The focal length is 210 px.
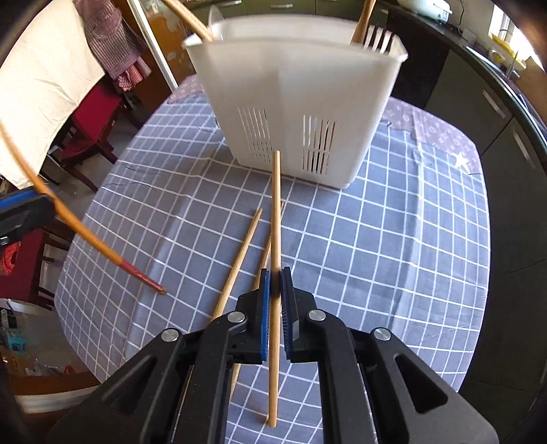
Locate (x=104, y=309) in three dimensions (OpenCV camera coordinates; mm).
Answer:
(-209, 105, 187)

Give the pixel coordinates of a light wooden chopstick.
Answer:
[275, 222]

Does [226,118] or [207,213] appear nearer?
[226,118]

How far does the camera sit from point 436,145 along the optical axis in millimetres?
218

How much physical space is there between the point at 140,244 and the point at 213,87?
18.6 cm

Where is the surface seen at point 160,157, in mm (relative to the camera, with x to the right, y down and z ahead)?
(-155, -95, 256)

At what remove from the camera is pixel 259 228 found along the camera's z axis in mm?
203

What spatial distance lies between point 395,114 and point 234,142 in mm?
242

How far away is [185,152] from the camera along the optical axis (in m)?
0.251

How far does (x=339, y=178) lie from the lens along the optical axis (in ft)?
0.630

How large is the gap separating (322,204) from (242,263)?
0.096m

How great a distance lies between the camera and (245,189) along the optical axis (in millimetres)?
220

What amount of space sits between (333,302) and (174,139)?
29.2 centimetres

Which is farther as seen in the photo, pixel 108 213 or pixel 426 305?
pixel 108 213

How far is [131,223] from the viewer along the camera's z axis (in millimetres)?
223

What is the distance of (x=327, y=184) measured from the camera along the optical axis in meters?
0.212

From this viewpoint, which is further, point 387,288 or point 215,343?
point 387,288

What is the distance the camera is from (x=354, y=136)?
134 mm
